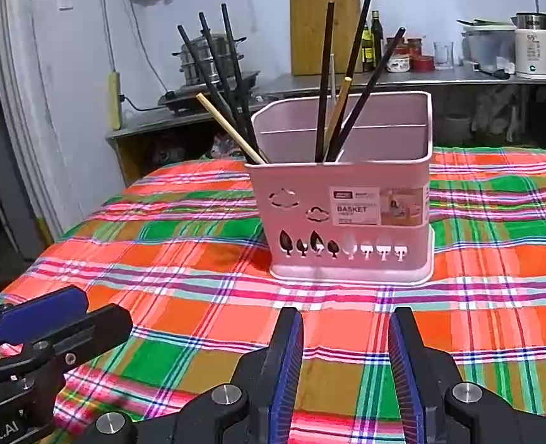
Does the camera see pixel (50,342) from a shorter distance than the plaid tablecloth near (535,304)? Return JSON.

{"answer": true}

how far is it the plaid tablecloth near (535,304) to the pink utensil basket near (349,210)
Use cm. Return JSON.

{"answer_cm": 16.2}

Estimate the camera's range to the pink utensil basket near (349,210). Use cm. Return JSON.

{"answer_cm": 29.1}

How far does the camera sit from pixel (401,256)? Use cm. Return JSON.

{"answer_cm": 29.8}

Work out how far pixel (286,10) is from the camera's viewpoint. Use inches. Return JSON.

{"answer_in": 61.0}

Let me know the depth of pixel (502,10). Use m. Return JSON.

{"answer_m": 1.284}

